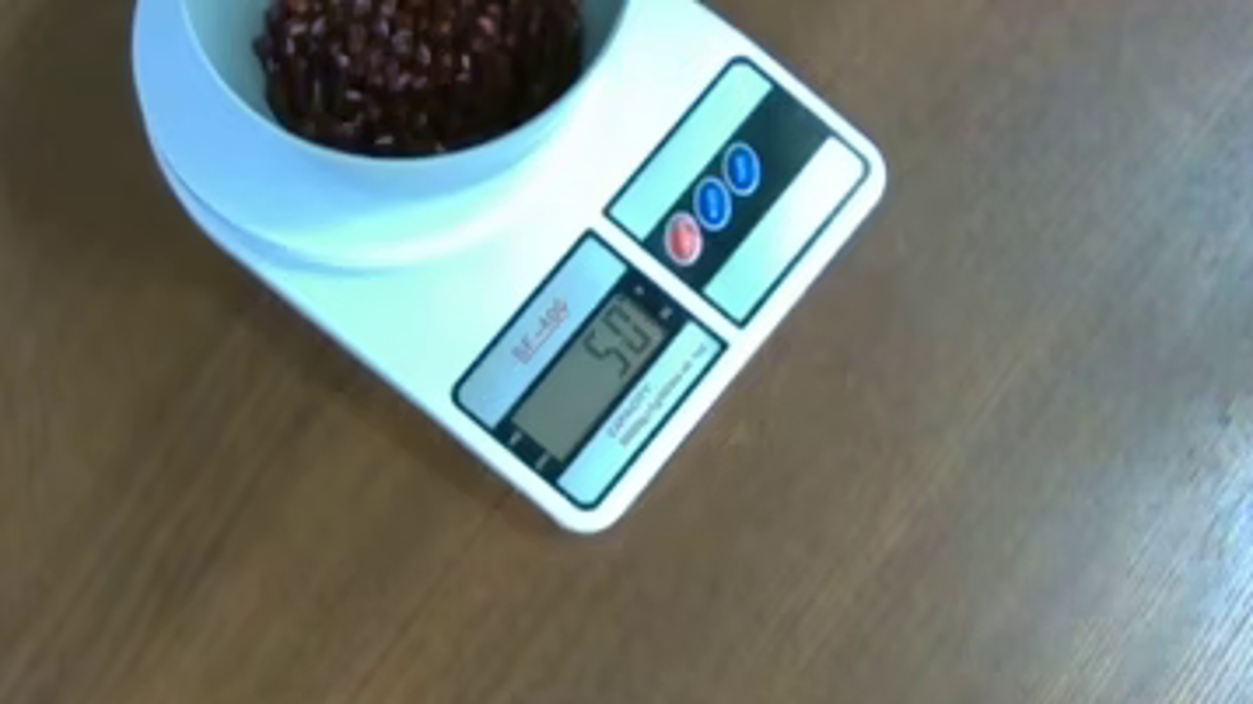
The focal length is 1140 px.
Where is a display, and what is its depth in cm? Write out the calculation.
Pixel: (617, 344)
Edges: (536, 441), (643, 312)
Size in pixels = sqrt((643 - 536)^2 + (441 - 312)^2) = 168 px
Real size ≈ 5.1 cm
Depth = focal length * real size / size in pixels = 1140 * 5.1 / 168 = 34.6 cm
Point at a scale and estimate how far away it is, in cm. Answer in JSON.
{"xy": [561, 295], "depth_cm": 34.3}
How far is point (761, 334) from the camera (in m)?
0.35
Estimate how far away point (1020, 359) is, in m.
0.36
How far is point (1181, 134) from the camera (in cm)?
36.6
